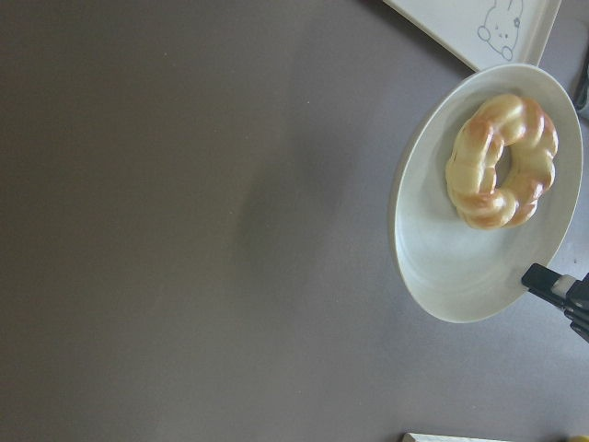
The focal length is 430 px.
Can you tell if point (x=80, y=147) is more than 20 cm away from the camera? Write 1 for yes and 0 for no. 1
Taking depth into account, what's the distance between point (x=346, y=277) and point (x=113, y=370)? Use a full sentence. The direct distance between point (x=346, y=277) and point (x=113, y=370) works out to 21.1 cm.
Depth reading at point (x=130, y=82)? Use a full sentence. The estimated depth of point (x=130, y=82) from the camera is 28.5 cm.
distance camera point (x=346, y=277)
Use a full sentence. Looking through the camera, point (x=346, y=277) is about 40.5 cm away.
